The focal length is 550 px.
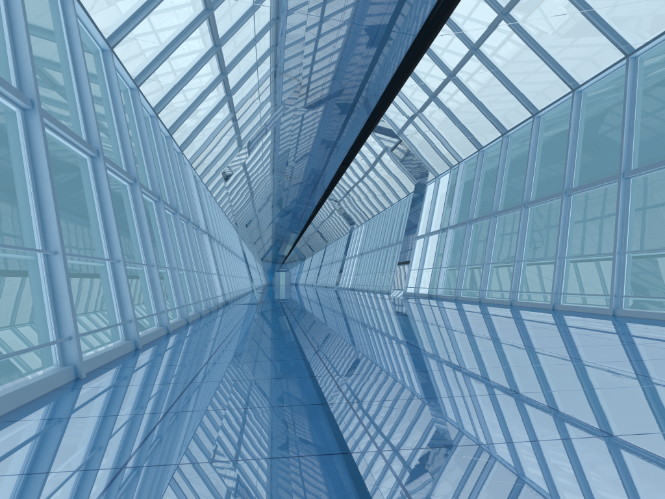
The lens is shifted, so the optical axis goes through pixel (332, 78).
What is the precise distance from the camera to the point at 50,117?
538 cm

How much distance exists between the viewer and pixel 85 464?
2176 millimetres

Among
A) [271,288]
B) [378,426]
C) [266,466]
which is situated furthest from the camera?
[271,288]

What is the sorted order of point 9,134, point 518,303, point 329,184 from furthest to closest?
point 9,134 → point 329,184 → point 518,303

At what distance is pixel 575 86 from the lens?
11.8 metres

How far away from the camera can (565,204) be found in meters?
11.3

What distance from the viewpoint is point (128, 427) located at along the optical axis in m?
2.74

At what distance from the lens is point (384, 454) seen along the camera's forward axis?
219 centimetres

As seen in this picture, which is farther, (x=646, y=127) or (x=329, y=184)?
(x=646, y=127)

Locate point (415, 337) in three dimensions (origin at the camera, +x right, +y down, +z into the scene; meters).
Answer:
(0.96, 3.02, 6.40)

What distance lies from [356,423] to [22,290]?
2553 cm

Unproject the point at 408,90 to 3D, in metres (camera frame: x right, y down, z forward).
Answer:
(1.28, 0.21, 9.21)

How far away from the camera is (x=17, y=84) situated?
4927 millimetres

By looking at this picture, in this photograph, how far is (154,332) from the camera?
722 centimetres

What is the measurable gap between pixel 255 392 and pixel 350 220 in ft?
105

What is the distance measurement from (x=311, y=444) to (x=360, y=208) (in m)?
26.2

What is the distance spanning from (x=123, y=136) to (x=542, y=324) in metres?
6.86

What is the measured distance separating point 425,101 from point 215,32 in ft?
13.8

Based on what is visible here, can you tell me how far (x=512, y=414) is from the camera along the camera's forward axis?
108 inches

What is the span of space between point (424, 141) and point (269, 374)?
10393mm

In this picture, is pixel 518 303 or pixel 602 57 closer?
pixel 602 57

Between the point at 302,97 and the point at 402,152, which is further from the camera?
the point at 402,152

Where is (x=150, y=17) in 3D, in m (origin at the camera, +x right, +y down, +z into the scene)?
(-2.60, -0.87, 7.89)
